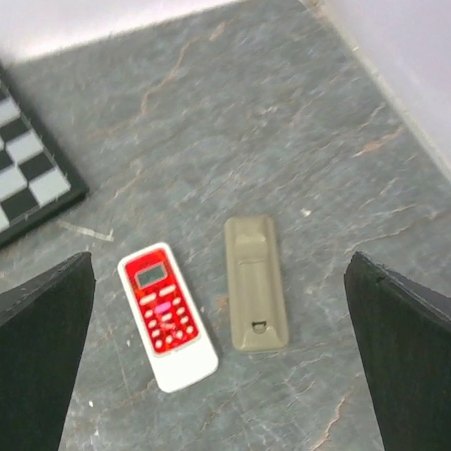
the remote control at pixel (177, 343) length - 132 mm.
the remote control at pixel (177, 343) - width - 52 mm.
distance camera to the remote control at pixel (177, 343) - 370 mm.
